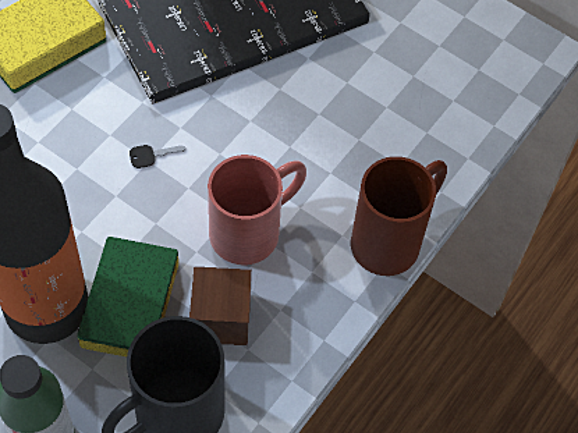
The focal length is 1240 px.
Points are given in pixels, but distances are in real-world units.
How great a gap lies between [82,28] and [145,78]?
0.080m

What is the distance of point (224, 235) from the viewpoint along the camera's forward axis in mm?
1107

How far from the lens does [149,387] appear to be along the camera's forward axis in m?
1.081

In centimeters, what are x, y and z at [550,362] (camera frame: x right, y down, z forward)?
(42.4, 23.7, 199.9)

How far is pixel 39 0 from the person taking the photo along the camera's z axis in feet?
4.067

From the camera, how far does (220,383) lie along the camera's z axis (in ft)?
3.224

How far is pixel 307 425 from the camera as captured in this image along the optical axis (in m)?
1.931

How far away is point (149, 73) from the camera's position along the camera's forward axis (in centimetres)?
122.6

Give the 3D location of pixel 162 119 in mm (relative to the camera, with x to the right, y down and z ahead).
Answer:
(-125, -96, 1220)

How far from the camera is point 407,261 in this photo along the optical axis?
113.0 cm

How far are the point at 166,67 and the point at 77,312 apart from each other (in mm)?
280

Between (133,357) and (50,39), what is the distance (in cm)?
38.0

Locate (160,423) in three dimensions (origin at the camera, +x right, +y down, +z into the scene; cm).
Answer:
(-10.3, 16.7, 99.9)

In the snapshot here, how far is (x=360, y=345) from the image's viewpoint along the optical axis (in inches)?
43.95

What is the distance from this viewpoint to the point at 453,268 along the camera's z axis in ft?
6.546
